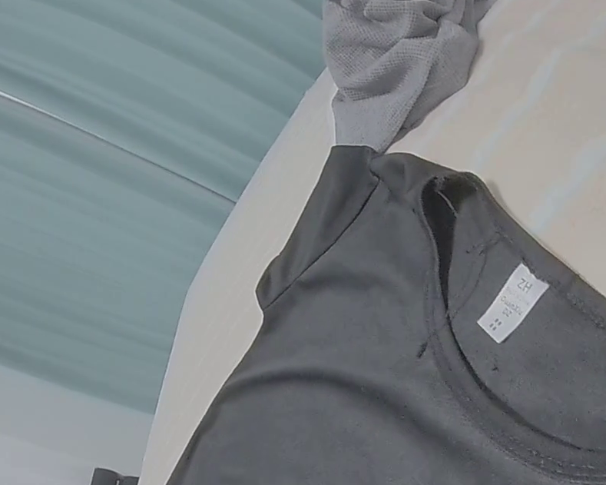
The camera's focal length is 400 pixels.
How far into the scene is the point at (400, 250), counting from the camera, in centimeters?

24.8 cm

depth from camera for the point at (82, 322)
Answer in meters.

2.104 m

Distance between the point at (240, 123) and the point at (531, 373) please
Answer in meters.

1.632 m

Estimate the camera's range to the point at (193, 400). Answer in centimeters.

62.4 cm

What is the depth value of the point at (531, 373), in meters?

0.124 m

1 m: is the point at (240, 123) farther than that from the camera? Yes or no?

yes

